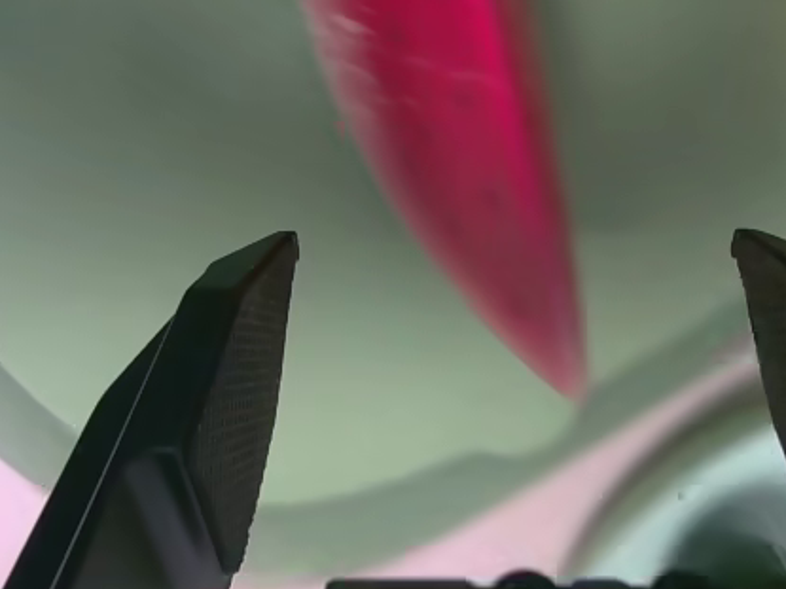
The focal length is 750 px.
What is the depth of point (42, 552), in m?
0.066
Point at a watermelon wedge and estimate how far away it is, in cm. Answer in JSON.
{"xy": [427, 42], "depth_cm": 17.0}
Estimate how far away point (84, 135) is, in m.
0.162
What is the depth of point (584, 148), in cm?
19.2
